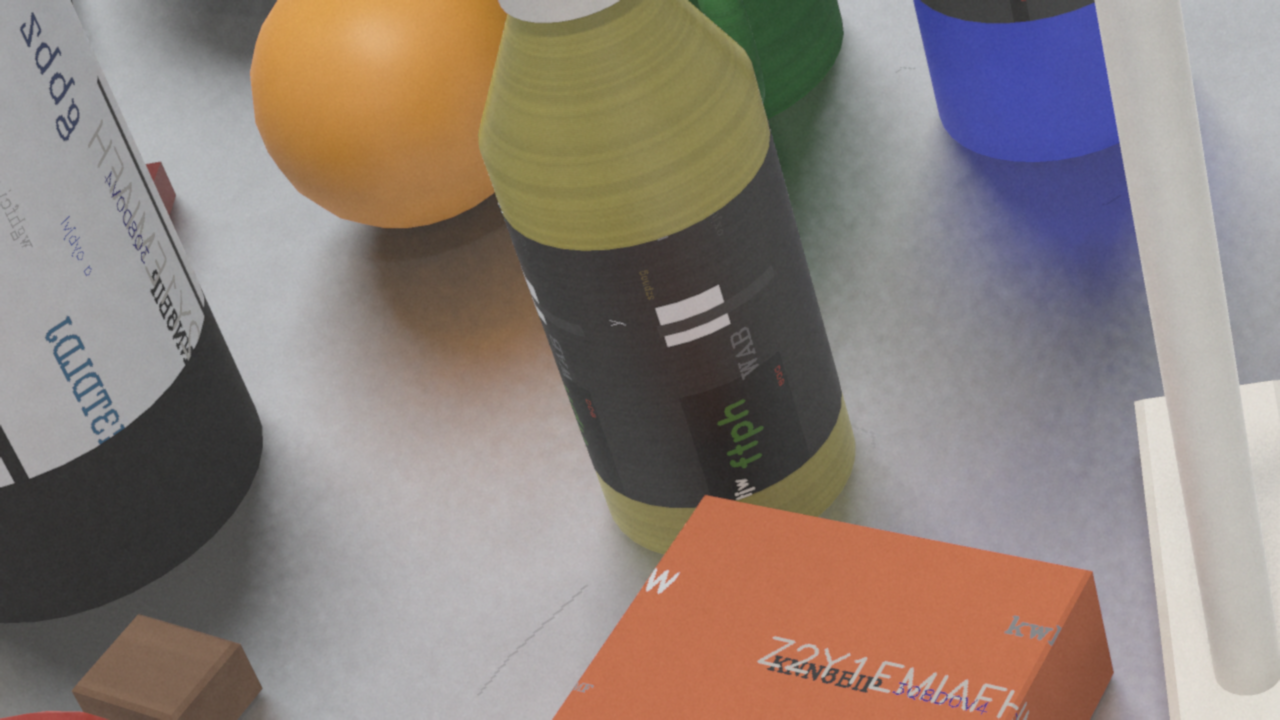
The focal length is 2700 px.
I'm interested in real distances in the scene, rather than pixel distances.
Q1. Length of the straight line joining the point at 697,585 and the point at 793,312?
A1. approx. 61 mm

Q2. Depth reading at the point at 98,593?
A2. approx. 604 mm

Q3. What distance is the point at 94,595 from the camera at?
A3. approx. 604 mm

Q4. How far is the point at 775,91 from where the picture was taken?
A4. approx. 683 mm

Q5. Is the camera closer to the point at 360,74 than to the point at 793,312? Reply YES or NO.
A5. NO

